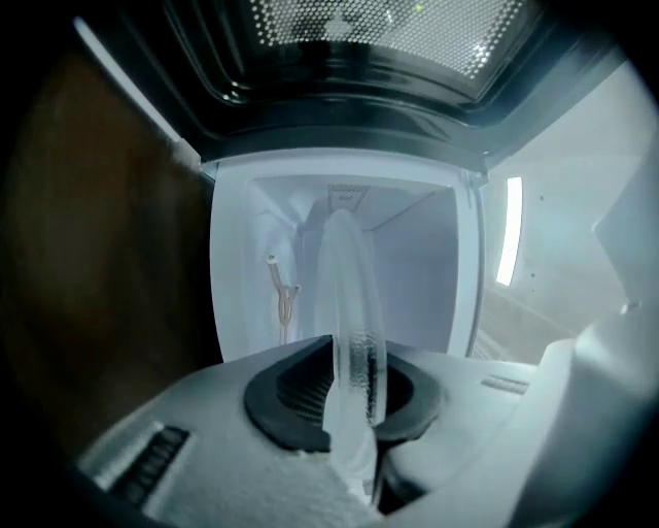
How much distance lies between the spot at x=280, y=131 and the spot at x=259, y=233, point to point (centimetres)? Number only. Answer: 9.0
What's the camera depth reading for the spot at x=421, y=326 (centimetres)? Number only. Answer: 15.2
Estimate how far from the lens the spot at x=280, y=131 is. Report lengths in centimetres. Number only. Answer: 8.0
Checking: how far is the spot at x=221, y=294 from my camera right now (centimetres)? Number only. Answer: 10.3
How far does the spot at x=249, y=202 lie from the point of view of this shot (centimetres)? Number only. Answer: 11.3
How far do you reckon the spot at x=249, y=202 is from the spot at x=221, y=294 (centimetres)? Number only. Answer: 7.6
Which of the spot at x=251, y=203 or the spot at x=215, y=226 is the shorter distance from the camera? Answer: spot at x=215, y=226
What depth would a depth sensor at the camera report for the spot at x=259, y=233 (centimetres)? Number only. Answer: 14.0
